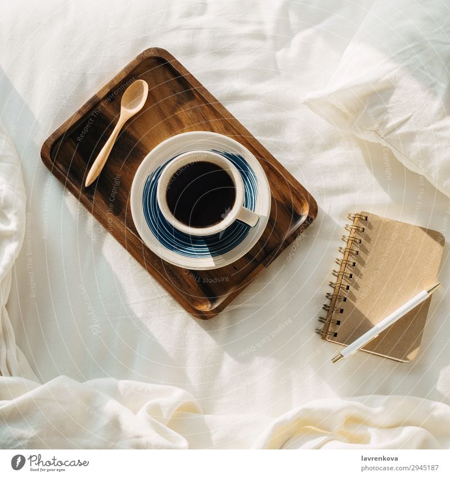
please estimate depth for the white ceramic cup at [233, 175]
Depth: 0.773 m.

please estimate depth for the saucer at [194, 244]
Depth: 0.785 m.

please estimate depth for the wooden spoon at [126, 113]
Depth: 0.816 m.

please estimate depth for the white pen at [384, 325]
Depth: 0.814 m.

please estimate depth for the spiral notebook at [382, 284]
Depth: 0.833 m.

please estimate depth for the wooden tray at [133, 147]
Depth: 0.820 m.

